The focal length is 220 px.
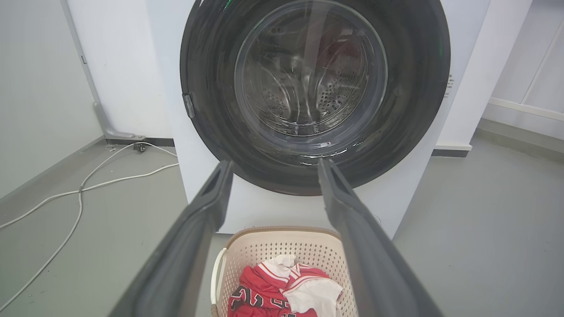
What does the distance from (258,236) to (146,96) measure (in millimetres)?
946

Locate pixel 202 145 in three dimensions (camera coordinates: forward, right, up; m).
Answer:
(0.512, -0.184, 0.016)

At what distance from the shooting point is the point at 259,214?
0.616 m

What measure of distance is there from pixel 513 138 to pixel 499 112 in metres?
0.255

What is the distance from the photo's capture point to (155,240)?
672 mm

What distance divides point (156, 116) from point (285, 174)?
3.065 feet

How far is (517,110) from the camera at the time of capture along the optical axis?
1.340 m

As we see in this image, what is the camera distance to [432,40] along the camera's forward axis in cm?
34.9

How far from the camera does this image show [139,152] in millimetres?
1155

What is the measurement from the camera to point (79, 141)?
100.5cm

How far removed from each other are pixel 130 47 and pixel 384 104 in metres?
1.090

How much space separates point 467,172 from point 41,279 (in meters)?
1.667

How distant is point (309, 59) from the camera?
0.445 meters

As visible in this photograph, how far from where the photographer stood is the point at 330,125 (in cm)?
51.4

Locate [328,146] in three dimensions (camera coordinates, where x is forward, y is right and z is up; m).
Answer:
(0.510, 0.113, 0.014)

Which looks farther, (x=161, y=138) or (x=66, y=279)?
(x=161, y=138)

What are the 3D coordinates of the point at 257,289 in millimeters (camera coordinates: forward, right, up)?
(513, -54, -329)

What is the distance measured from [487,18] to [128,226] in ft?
5.221

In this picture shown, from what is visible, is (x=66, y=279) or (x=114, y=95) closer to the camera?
(x=66, y=279)

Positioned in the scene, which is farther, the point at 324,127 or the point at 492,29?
the point at 492,29

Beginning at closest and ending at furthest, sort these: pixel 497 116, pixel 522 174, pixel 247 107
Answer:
pixel 247 107
pixel 522 174
pixel 497 116

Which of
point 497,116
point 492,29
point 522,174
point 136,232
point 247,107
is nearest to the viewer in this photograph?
point 247,107

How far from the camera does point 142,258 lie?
0.611m
